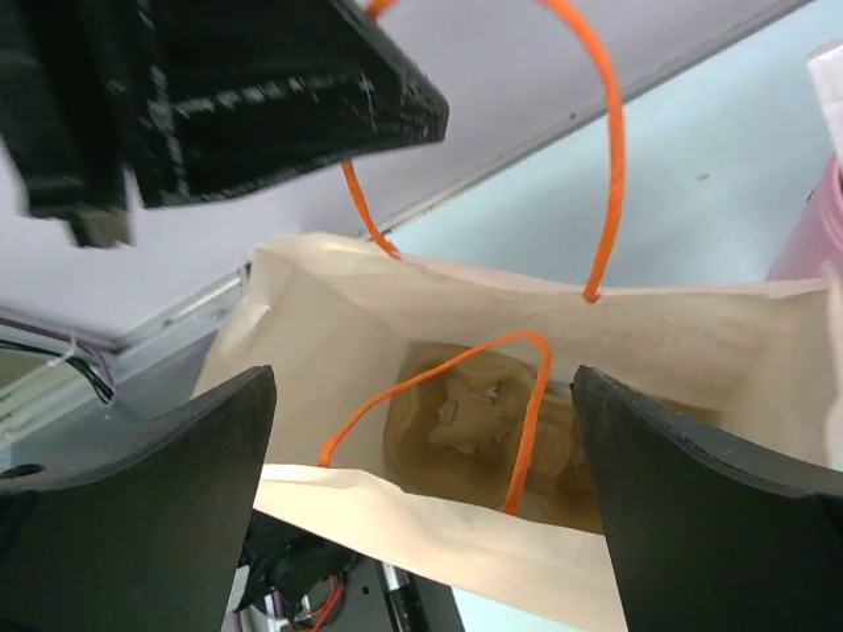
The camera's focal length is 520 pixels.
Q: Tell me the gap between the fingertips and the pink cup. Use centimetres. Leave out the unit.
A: 25.6
